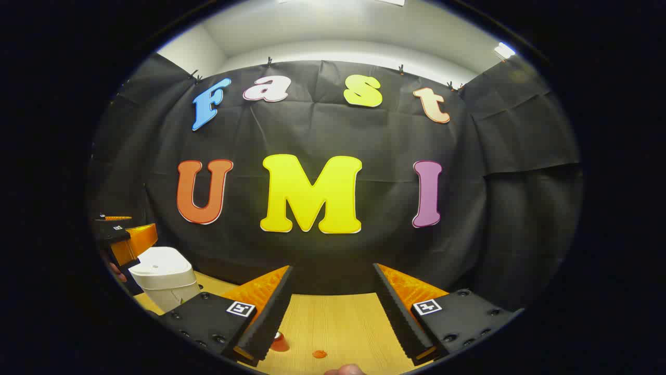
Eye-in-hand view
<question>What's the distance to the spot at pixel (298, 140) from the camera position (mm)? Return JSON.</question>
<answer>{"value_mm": 607}</answer>
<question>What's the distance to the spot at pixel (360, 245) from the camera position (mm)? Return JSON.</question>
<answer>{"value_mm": 593}</answer>
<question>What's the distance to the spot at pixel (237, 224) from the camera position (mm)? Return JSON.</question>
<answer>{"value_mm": 549}</answer>
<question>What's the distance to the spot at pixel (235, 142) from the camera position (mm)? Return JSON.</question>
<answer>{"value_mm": 582}</answer>
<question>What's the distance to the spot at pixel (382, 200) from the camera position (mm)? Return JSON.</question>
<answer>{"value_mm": 611}</answer>
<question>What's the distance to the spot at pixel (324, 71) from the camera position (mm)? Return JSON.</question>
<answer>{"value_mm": 660}</answer>
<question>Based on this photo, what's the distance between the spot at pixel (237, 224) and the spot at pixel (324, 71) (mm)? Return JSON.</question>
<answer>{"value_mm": 923}</answer>
